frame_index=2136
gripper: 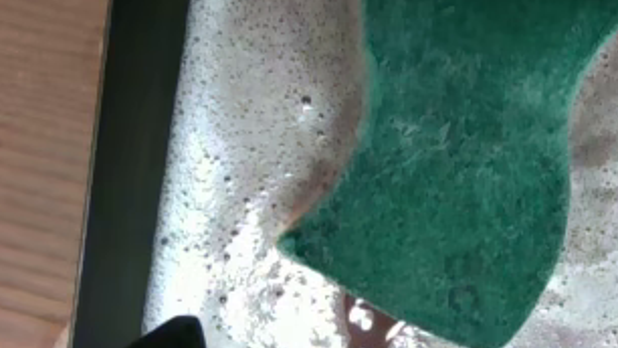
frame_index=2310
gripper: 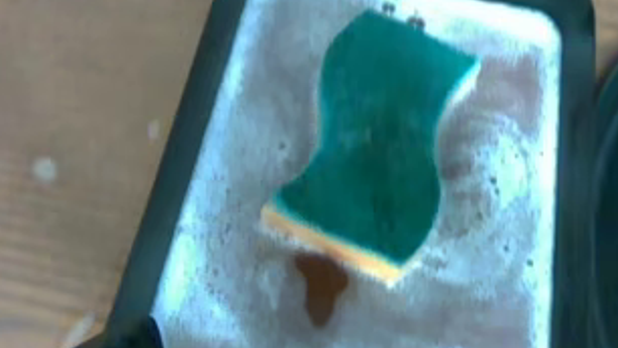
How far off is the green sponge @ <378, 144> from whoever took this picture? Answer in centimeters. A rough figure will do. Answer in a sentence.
From where the picture was taken, the green sponge @ <378, 144> is about 30cm away.
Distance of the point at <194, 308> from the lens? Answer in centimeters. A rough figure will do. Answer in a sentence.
From the look of it, the point at <194, 308> is 30cm from the camera.
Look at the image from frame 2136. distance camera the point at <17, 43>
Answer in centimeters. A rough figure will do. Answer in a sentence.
Seen from the camera, the point at <17, 43> lies at a depth of 21cm.
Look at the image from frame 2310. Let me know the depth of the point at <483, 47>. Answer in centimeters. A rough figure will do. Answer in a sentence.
The camera sees the point at <483, 47> at a depth of 34cm.
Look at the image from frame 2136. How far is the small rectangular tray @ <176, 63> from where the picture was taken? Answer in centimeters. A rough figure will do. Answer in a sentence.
The range from the camera to the small rectangular tray @ <176, 63> is 19cm.
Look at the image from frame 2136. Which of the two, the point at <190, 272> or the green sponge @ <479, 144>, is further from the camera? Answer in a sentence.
Of the pair the point at <190, 272> and the green sponge @ <479, 144>, the one farther out is the point at <190, 272>.
